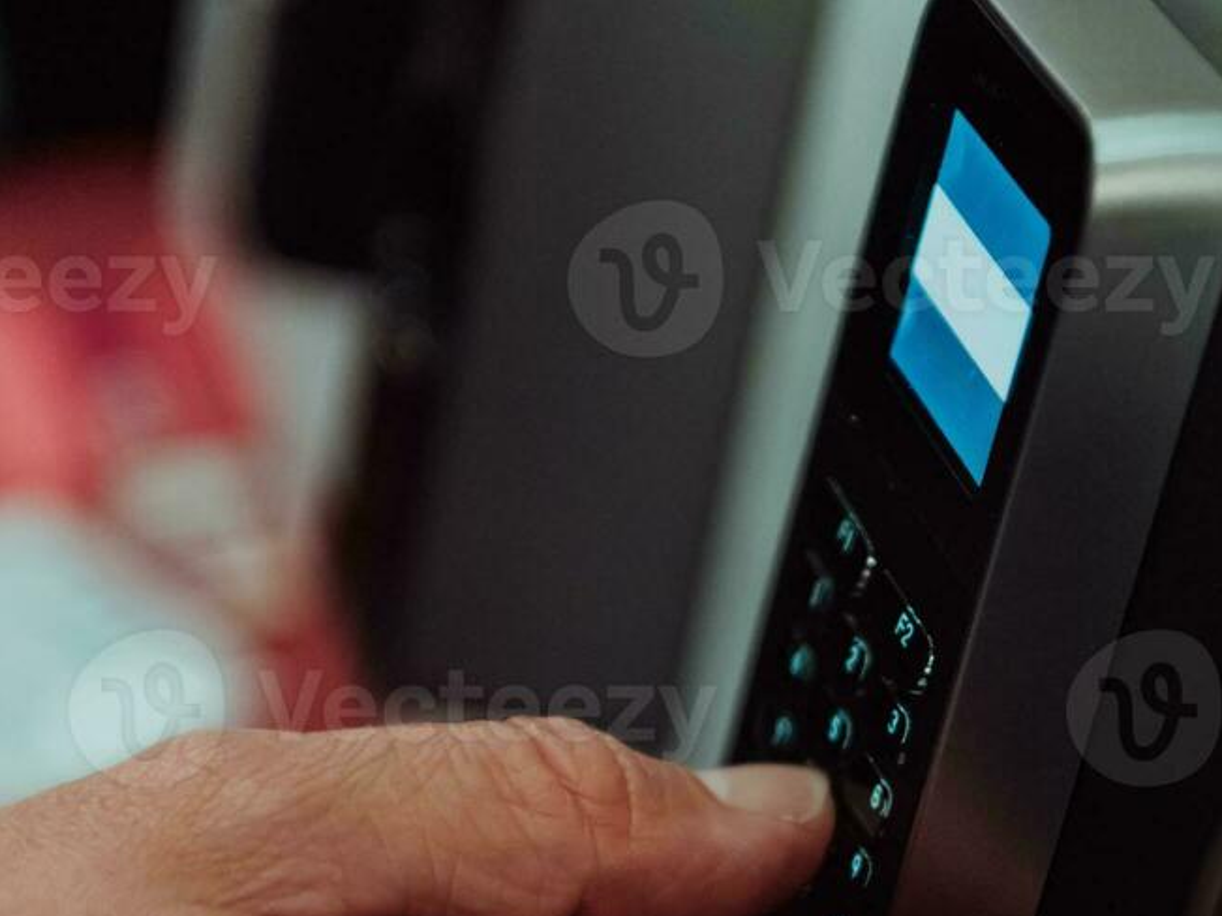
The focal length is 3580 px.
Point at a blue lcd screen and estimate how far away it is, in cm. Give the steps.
Pixel: (973, 295)
Edges: (967, 475), (975, 124)
Size in pixels = sqrt((975 - 967)^2 + (475 - 124)^2) = 351 px
Actual size ≈ 4.5 cm
Depth = focal length * actual size / size in pixels = 3580 * 4.5 / 351 = 45.9 cm
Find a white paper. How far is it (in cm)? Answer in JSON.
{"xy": [4, 648], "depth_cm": 83.7}
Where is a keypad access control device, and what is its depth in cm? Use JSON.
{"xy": [1076, 464], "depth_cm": 43.4}
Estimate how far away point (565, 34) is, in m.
0.67
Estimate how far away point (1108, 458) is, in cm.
43.3
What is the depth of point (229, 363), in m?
0.95
